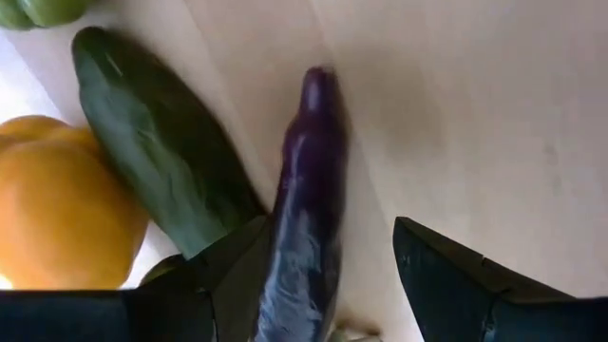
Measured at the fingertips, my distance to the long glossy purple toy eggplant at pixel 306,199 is 0.022 m.
